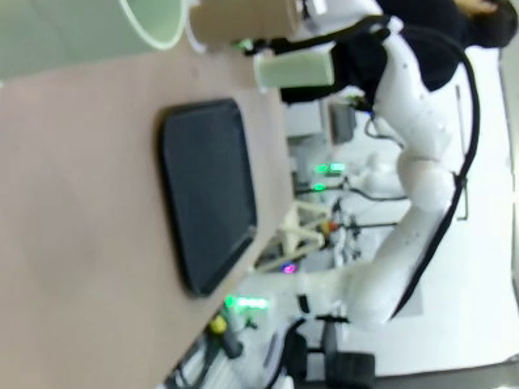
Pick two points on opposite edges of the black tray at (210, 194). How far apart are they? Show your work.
Real size ≈ 26.4 cm
Opposite edges: (195, 103), (223, 277)
Size in the image = √((223 - 195)² + (277 - 103)²) = 176 px
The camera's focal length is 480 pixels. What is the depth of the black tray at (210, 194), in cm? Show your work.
Distance = focal length · real size / size in the image = 480 · 26.4 / 176 = 72.0 cm
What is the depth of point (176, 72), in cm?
63.6
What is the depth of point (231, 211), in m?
0.775
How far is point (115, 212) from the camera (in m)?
0.489
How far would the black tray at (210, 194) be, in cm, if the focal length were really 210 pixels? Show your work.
Distance = focal length · real size / size in the image = 210 · 26.4 / 176 = 31.5 cm
